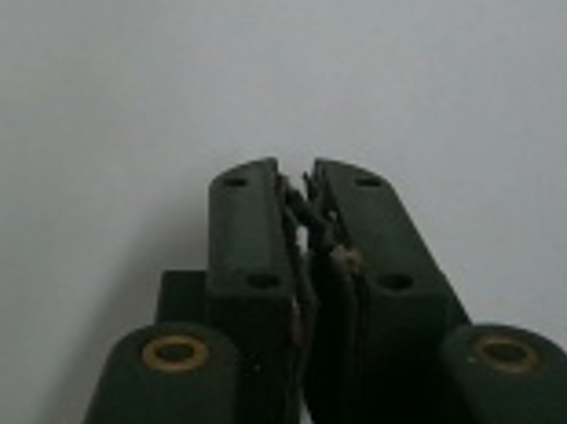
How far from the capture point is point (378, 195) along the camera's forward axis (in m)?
0.096

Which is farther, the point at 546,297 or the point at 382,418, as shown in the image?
the point at 546,297

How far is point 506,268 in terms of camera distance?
0.127m

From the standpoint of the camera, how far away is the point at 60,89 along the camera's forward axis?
4.77 inches

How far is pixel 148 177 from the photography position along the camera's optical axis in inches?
4.73

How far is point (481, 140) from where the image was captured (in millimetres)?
133

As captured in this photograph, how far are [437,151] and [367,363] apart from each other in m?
0.060

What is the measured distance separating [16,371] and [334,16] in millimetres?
77

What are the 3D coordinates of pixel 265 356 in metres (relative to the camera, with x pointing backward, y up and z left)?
(-0.079, -0.014, 0.002)

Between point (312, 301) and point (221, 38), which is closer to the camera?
point (312, 301)

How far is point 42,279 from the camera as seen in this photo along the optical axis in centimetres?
11.2

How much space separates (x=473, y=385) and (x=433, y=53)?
0.258 feet

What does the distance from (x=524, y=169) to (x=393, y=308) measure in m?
0.065

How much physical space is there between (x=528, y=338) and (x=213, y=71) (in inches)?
2.75

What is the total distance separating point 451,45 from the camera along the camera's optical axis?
13.8cm

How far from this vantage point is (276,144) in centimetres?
12.6

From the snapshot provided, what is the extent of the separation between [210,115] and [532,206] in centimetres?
5.4

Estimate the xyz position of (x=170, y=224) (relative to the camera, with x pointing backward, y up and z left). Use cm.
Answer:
(-11.9, -0.2, 1.7)

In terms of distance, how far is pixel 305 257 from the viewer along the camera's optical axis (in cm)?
9.3

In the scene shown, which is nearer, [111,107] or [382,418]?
[382,418]

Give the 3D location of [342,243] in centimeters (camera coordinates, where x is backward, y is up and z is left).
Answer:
(-8.9, -0.3, -0.6)
